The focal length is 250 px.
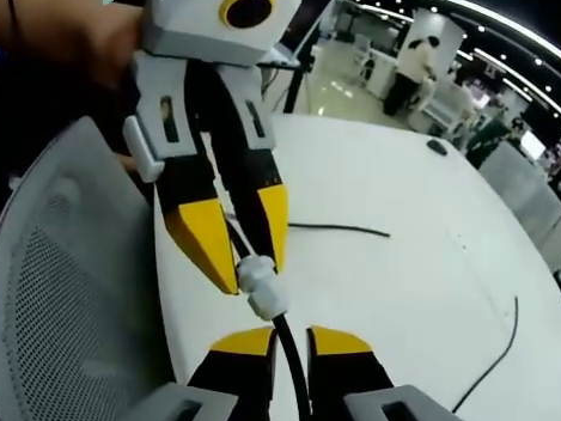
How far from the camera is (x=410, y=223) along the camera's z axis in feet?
1.578

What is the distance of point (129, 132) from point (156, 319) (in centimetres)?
25.1

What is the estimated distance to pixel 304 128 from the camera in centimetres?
63.3

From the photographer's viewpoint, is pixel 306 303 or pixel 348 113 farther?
pixel 348 113

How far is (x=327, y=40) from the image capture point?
4.528 m

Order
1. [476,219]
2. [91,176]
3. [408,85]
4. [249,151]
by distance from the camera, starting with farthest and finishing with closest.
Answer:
[408,85] > [476,219] > [91,176] > [249,151]

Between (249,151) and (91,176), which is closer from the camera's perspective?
(249,151)

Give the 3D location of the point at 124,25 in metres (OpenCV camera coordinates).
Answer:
(-0.086, -0.101, 0.091)

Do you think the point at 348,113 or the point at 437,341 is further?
the point at 348,113

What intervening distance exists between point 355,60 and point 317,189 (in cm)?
486.9

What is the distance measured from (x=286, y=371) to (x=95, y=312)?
0.212 metres

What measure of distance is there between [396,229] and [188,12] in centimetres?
47.7

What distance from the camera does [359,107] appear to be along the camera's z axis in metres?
3.434

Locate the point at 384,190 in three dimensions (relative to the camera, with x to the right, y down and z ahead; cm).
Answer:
(23.4, -4.4, 53.5)

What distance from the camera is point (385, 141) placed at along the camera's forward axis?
2.418ft

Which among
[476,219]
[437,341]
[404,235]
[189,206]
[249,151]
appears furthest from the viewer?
[476,219]

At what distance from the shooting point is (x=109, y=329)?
192mm

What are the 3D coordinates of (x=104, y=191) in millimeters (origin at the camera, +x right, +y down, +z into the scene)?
(-214, -21, 254)

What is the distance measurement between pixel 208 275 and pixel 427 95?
3853 mm

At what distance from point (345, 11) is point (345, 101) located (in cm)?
319.6

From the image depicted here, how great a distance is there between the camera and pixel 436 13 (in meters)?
3.721

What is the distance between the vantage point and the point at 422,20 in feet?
13.215

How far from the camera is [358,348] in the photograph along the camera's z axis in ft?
0.263
